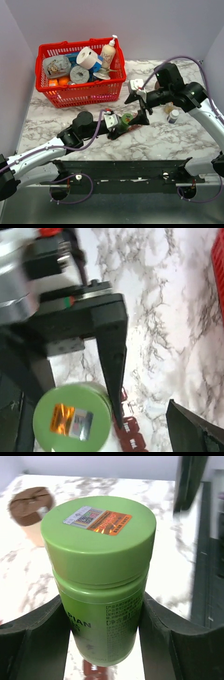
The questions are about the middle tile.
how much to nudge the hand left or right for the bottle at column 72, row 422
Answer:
1.3 centimetres left
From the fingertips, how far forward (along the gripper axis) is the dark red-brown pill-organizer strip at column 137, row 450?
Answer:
about 10.3 centimetres
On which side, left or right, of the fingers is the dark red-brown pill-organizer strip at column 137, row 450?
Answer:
right
